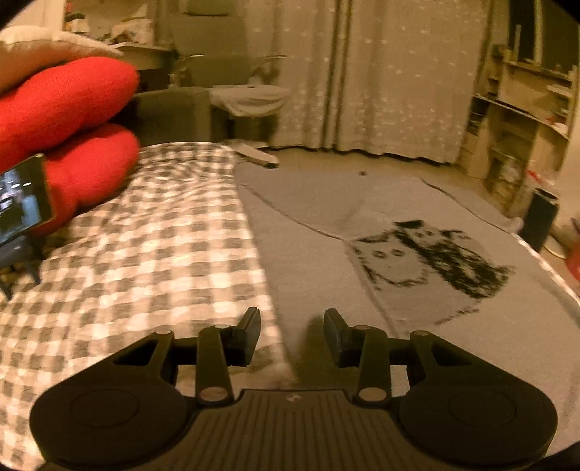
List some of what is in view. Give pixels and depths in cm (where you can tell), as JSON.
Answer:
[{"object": "propped phone", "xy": [21, 202]}, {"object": "checked quilt", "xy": [145, 253], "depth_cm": 23.5}]

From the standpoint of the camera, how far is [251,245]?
0.861 ft

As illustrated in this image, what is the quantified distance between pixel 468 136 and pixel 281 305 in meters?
2.433

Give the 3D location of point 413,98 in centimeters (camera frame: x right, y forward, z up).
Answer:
(89.4, 162.2, 113.0)

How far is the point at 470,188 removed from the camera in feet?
5.587

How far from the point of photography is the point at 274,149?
1.810 m

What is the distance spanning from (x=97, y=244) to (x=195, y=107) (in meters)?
0.392

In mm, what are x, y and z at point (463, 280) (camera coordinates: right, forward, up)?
(176, 237, -31)

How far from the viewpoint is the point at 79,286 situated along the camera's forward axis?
8.15 inches

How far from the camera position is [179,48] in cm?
104.6

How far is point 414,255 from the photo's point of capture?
26.5 cm

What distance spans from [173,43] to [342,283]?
155.8 cm

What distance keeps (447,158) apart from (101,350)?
97.91 inches

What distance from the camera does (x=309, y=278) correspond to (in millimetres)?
225

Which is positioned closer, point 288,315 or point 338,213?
point 288,315

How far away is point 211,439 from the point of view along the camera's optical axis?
0.045 metres

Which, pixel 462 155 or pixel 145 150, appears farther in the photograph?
pixel 462 155
